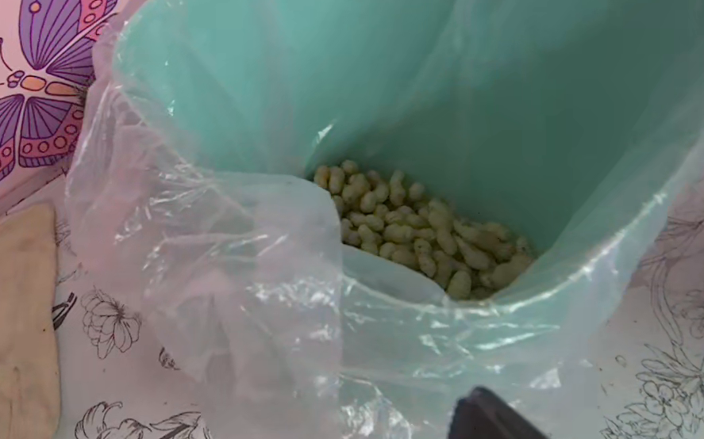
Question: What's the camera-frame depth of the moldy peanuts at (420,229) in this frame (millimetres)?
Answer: ~449 millimetres.

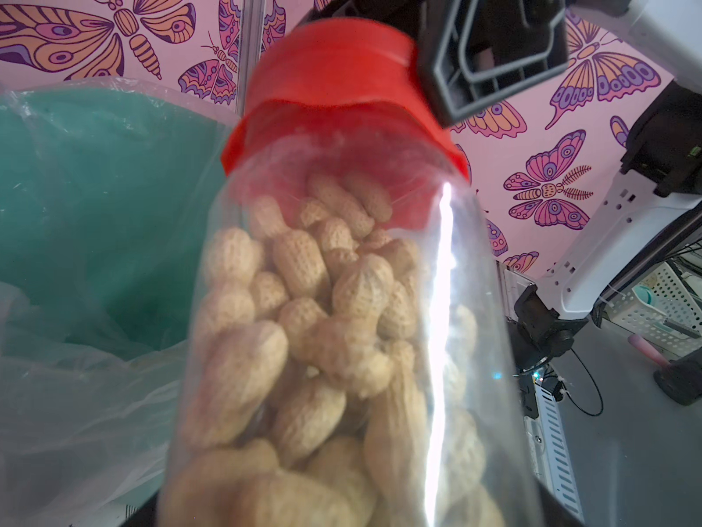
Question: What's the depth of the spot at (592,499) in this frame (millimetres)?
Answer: ~409 millimetres.

